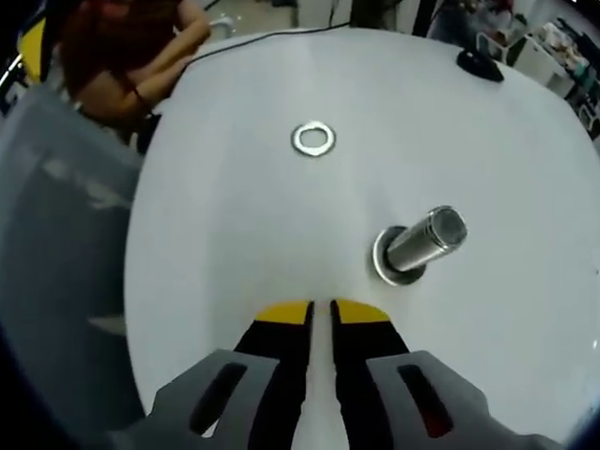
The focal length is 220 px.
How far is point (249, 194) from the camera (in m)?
0.153
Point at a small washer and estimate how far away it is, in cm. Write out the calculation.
Position in the image: (313, 125)
Edges: (292, 138), (334, 138)
Span in the image = 334 - 292 = 42 px
Actual span ~ 3.4 cm
Depth = focal length * actual span / span in the image = 220 * 3.4 / 42 = 17.8 cm
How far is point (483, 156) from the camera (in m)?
0.171
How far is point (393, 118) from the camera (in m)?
0.186
